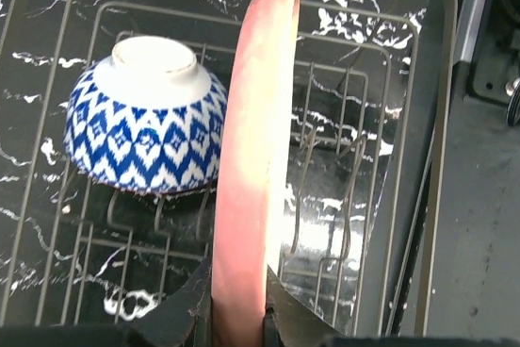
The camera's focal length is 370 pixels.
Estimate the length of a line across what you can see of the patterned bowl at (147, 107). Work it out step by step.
Physical size ≈ 9.6 cm
Edge pixels: (136, 193), (155, 36)
Size in the image = √((155 − 136)² + (193 − 36)²) = 158 px
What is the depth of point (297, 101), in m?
0.323
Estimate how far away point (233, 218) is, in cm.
9.6
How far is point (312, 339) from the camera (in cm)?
7.3
